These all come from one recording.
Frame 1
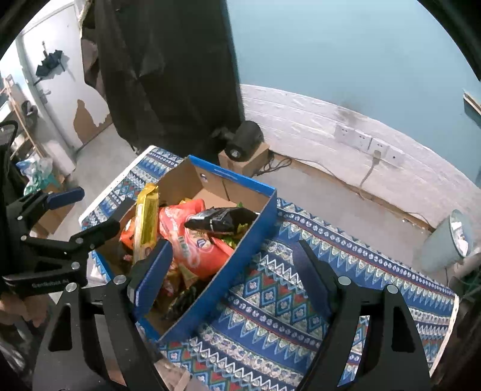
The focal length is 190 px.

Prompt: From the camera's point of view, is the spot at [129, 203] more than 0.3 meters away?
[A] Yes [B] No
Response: A

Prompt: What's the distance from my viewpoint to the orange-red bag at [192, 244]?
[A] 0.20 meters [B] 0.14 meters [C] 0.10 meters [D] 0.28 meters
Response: D

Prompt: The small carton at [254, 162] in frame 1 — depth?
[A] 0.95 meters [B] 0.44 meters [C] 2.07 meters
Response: A

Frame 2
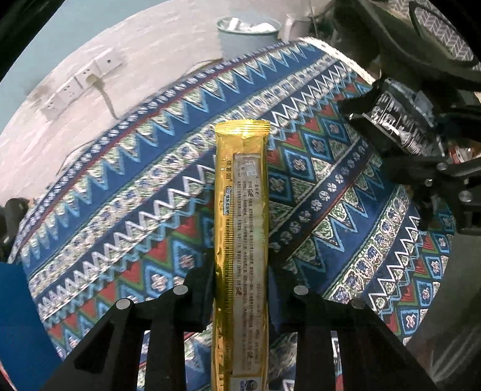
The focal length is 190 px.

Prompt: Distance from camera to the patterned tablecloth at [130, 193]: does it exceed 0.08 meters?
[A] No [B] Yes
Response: B

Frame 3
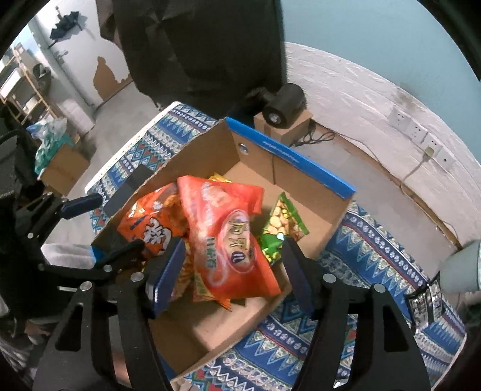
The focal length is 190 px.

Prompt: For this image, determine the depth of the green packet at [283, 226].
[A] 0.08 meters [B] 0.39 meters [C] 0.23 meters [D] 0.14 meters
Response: C

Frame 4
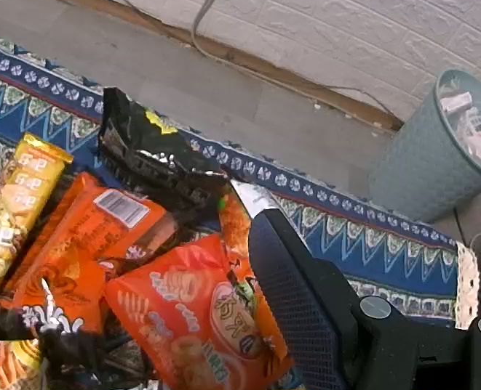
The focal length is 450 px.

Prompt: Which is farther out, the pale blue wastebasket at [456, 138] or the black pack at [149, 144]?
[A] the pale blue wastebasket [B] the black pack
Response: A

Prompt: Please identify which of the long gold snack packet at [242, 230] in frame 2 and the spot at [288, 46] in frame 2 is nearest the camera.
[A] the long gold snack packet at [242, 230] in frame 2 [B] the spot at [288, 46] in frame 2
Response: A

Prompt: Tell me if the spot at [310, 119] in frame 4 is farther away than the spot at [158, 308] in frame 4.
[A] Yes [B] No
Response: A

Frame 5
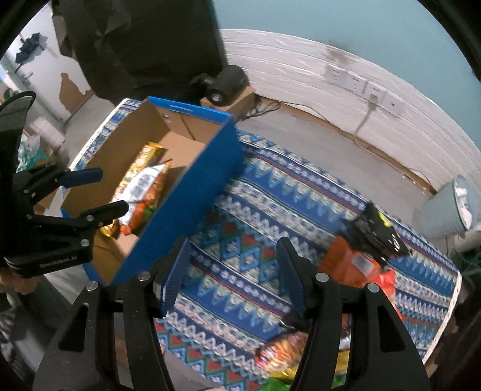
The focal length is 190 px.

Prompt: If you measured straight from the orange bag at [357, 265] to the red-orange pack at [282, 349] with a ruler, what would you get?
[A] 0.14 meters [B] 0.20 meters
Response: A

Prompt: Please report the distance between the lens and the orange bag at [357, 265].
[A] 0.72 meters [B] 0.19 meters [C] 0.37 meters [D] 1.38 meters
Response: B

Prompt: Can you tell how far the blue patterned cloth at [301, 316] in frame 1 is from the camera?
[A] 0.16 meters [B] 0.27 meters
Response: B

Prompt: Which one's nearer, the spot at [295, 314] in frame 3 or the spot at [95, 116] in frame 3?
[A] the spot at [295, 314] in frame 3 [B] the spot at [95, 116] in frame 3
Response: A

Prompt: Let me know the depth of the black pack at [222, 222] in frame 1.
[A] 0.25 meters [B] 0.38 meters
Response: A

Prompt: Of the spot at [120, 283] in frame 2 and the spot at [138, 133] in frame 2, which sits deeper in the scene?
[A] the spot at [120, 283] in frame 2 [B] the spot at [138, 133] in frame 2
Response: B

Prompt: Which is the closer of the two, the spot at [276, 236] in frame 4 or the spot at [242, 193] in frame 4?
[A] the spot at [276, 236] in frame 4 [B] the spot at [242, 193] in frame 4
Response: A

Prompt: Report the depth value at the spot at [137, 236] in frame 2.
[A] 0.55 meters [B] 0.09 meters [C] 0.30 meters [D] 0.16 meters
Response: D

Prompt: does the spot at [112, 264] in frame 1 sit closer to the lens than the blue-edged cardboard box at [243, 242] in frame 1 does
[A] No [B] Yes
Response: A

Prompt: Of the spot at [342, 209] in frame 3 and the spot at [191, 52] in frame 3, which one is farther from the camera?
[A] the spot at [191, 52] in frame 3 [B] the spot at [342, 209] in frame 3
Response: A

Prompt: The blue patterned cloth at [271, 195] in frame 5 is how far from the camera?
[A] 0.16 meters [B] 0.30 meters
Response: B

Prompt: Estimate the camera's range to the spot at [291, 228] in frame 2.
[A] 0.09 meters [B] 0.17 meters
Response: B

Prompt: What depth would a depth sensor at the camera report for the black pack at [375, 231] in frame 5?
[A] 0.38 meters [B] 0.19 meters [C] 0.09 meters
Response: B

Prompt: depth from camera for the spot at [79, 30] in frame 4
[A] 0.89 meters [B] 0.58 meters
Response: A

